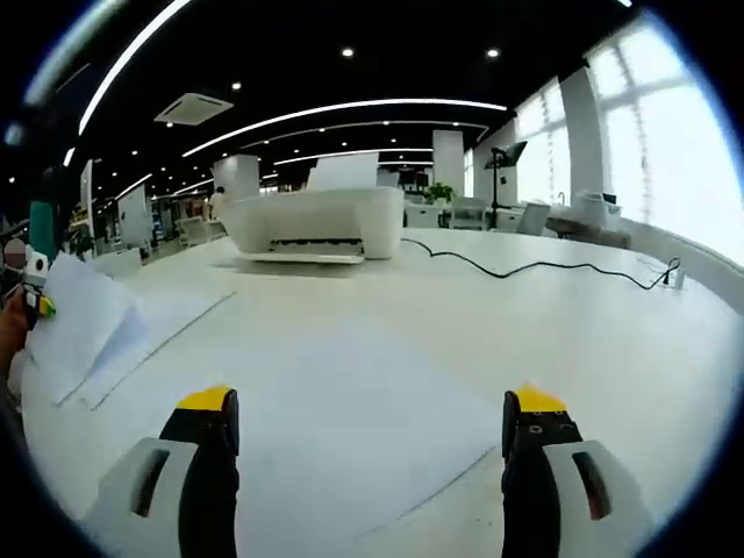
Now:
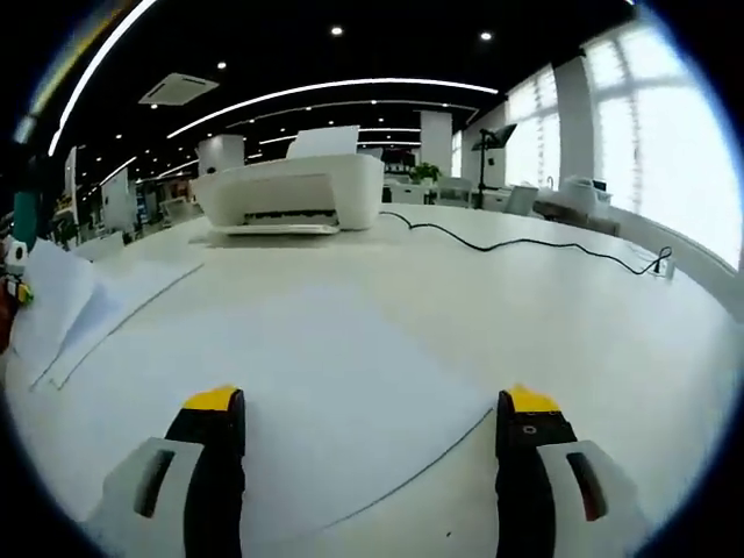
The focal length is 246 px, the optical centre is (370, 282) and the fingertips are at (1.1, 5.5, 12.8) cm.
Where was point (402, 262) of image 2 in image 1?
[428, 292]
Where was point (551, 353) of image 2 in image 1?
[563, 370]
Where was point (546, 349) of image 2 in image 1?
[559, 366]
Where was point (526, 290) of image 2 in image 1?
[541, 314]
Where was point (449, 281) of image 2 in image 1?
[472, 310]
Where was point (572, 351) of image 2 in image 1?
[581, 367]
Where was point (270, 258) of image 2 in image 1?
[302, 288]
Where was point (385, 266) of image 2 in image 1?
[413, 297]
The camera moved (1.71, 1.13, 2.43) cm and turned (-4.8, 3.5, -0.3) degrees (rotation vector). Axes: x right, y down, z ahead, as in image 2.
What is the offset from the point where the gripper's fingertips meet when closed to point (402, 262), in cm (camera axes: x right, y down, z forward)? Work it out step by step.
Match in image 1: (428, 292)
Lens distortion: small
Corrected for the turn = (428, 292) rotated by (4.8, -3.5, 0.3) degrees = (412, 272)
Parallax in x = 412 − 402 = 10 px
Pixels from centre = 412 − 370 = 42 px
Depth = (focal length × move right − pixels from centre × move ahead) / parallax = (246 × 1.71 − 42 × 2.43) / 10 = (420.66 − 102.06) / 10 = 318.6 / 10 = 31.9 cm
Right of the camera = (x − centre x) × depth / focal length = (402 − 370) × 31.9 / 246 = 4.1 cm
Down from the camera = (y − centre y) × depth / focal length = (262 − 282) × 31.9 / 246 = -2.6 cm
Offset = (right, down, depth) − fingertips = (4.1, -2.6, 31.9) − (1.1, 5.5, 12.8) = (3.0, -8.1, 19.1) cm
Would the fingertips close on that exact spot? no
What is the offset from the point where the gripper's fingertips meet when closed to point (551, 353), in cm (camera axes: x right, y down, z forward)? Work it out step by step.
Match in image 1: (563, 370)
Lens distortion: too large to triangulate
Depth by eye ≈ 13.7 cm
Right of the camera ≈ 13.1 cm
Down from the camera ≈ 5.2 cm
Offset = (right, down, depth) − fingertips = (13.1, 5.2, 13.7) − (1.1, 5.5, 12.8) = (12.0, -0.3, 0.9) cm
Would the fingertips close on that exact spot? no
